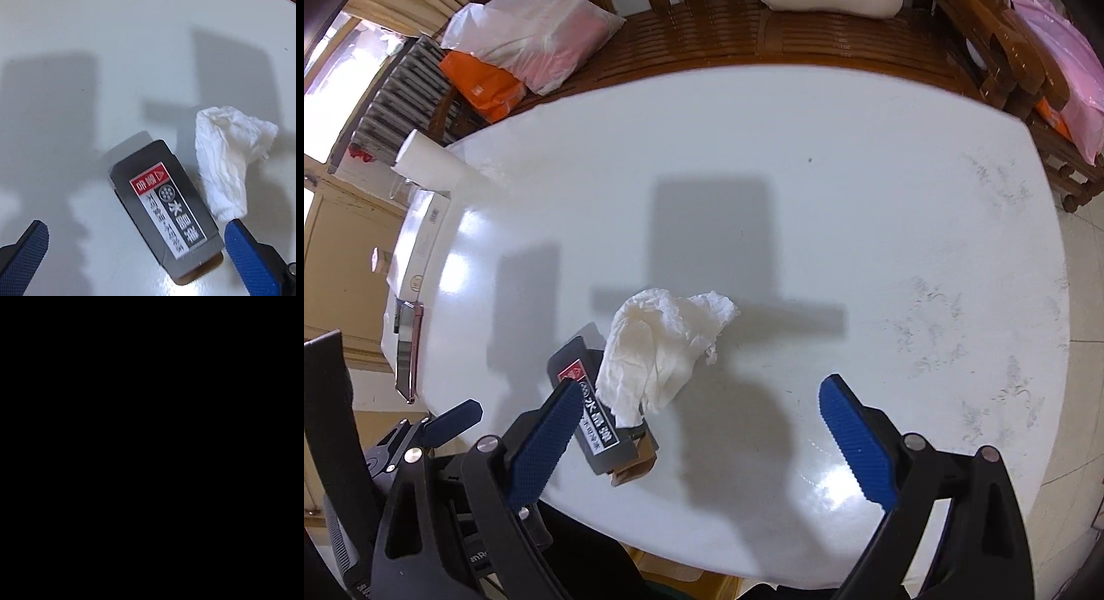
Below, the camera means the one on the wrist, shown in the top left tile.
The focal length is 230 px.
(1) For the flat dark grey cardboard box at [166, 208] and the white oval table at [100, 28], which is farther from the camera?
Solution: The white oval table is further.
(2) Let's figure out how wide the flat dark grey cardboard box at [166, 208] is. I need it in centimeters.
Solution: Something like 5.2 centimeters.
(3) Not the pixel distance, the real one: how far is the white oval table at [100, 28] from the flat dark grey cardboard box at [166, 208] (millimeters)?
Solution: My estimate is 186 millimeters.
